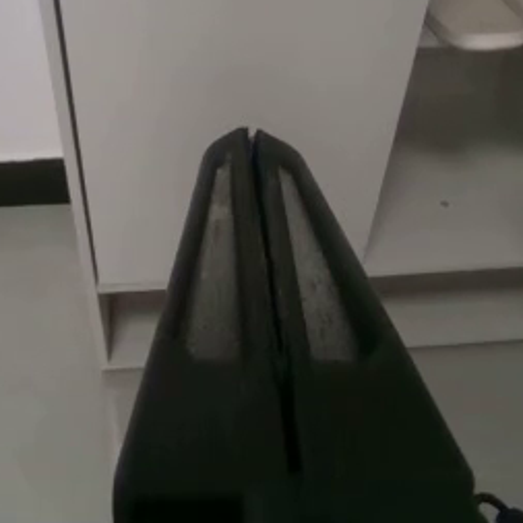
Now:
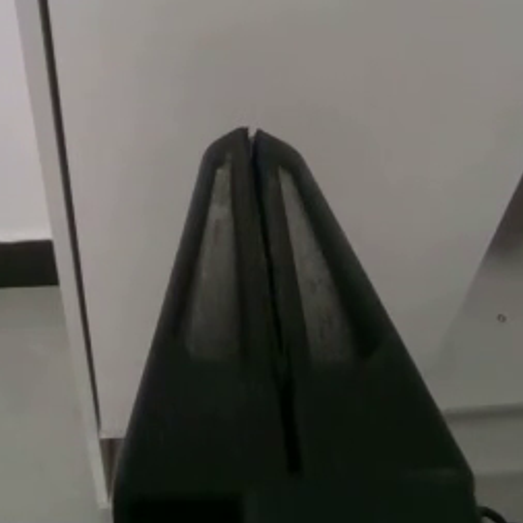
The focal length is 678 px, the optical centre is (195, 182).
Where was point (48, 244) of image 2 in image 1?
[60, 162]
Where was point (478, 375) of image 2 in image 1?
[422, 245]
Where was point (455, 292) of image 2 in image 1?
[383, 144]
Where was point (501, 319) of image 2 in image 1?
[444, 204]
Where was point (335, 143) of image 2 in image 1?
[272, 1]
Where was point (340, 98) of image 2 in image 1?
out of view
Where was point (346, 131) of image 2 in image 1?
out of view
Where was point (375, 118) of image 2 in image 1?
out of view
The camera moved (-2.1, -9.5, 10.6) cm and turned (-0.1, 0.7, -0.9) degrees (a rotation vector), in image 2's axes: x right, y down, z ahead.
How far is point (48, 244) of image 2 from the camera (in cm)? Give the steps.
Same point in image 1: (60, 162)
Lens distortion: small
Without the rotation = (60, 162) rotated by (0.1, -0.7, 0.9) degrees = (52, 159)
Parallax in y = 159 - 244 = -85 px
Pixels from centre = 159 - 182 = -23 px
Depth = (focal length * move down - pixels from centre * move ahead) / parallax = (678 * (-9.5) - (-23) * 10.6) / (-85) = (-6441 - (-243.8)) / (-85) = -6197.2 / (-85) = 72.9 cm
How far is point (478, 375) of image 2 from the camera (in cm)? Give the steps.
Same point in image 1: (422, 245)
Lens distortion: small
Without the rotation = (422, 245) rotated by (0.1, -0.7, 0.9) degrees = (412, 247)
Parallax in y = 247 - 375 = -128 px
Pixels from centre = 247 - 182 = 65 px
Depth = (focal length * move down - pixels from centre * move ahead) / parallax = (678 * (-9.5) - 65 * 10.6) / (-128) = (-6441 - 689) / (-128) = -7130 / (-128) = 55.7 cm
